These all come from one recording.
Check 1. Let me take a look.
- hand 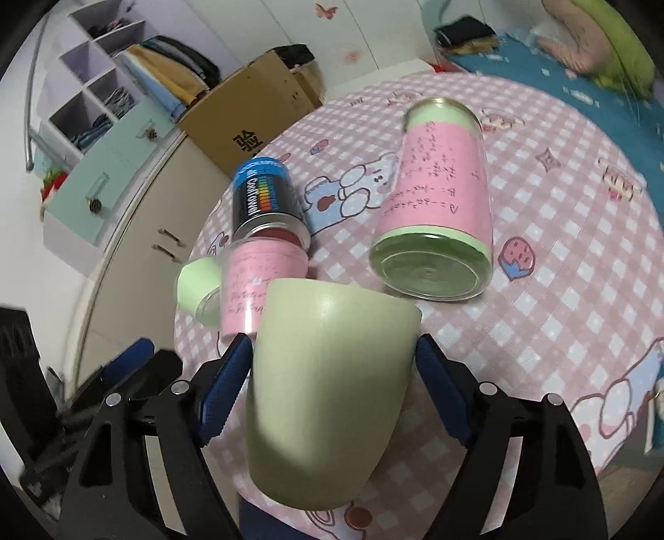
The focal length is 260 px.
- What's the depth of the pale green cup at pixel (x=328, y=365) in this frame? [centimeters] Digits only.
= 8.7
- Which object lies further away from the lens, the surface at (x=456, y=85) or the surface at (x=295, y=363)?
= surface at (x=456, y=85)
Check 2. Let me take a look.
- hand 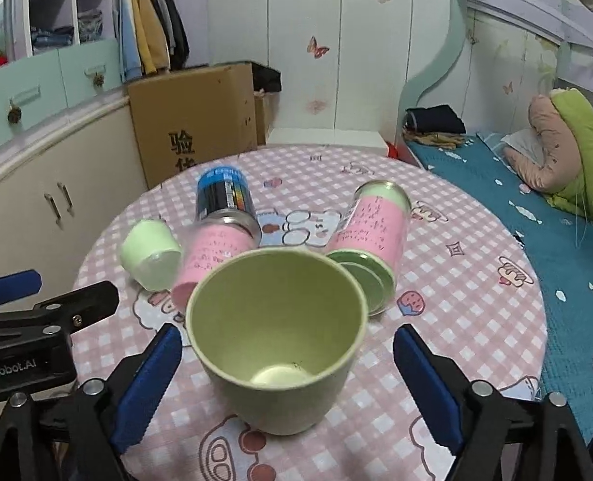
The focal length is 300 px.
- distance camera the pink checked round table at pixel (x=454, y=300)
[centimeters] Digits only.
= 25.3
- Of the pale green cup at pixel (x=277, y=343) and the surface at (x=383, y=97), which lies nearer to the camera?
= pale green cup at pixel (x=277, y=343)
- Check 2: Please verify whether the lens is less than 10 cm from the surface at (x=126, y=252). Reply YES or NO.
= NO.
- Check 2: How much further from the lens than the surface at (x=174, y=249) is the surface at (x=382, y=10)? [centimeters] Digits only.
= 95.5
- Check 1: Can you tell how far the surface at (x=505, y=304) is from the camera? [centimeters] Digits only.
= 12.6
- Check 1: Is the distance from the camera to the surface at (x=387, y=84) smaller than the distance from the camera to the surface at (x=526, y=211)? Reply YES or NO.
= NO.
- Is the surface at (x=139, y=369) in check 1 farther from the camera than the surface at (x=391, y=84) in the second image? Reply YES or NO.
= NO.
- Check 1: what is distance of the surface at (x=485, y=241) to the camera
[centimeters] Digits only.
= 10.2
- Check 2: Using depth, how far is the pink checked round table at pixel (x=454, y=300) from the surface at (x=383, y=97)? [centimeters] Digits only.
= 158.9
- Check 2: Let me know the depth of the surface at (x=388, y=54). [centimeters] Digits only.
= 136.5
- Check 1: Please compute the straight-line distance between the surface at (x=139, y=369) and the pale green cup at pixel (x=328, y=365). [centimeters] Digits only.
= 9.8
